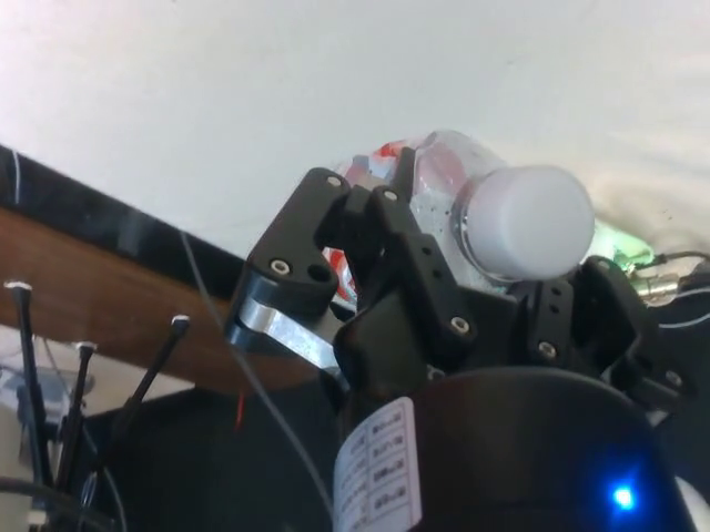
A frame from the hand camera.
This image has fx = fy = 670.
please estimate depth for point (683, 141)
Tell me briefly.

Point (683, 141) sits 0.668 m from the camera.

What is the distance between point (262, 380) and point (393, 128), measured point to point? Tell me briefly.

In the real scene, point (262, 380) and point (393, 128) are separated by 0.891 m, point to point.

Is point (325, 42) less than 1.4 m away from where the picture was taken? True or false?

True.

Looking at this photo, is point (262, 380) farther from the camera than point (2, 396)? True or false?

False.

